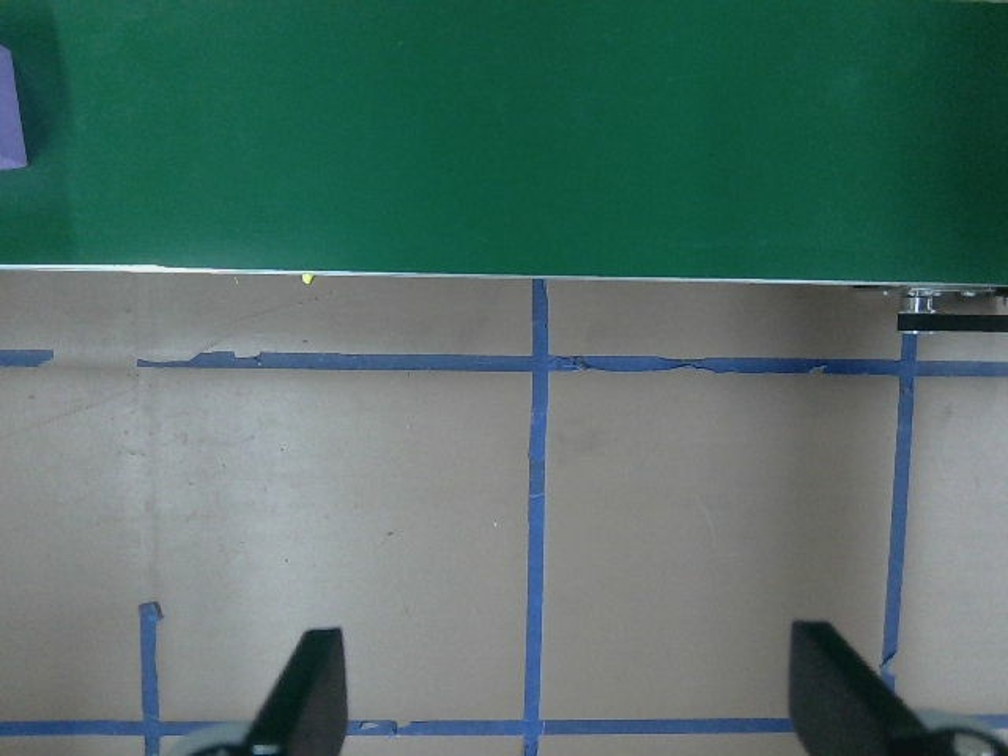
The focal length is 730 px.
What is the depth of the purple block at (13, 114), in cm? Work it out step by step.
Physical size ≈ 5.2 cm
Edges: (13, 68), (13, 167)
Apparent size = 167 − 68 = 99 px
Distance = focal length × physical size / apparent size = 730 × 5.2 / 99 = 38.3 cm
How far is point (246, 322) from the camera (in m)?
0.454
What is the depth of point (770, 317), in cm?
46.6
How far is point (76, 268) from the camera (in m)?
0.377
